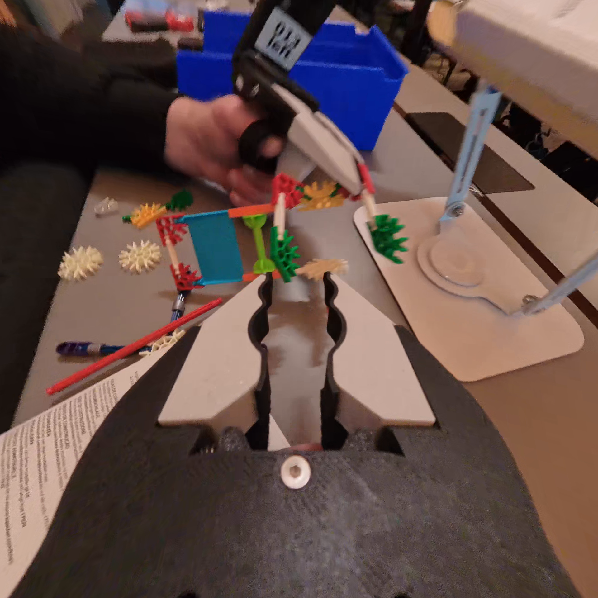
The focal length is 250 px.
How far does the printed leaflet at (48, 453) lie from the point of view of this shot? 14.3 centimeters
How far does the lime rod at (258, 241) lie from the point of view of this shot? 19.1 centimeters
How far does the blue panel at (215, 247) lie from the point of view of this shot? 19.0 centimeters
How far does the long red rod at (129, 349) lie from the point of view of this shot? 18.8 centimeters
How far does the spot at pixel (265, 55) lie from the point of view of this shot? 21.6 centimeters
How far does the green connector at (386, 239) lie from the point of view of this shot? 15.4 centimeters
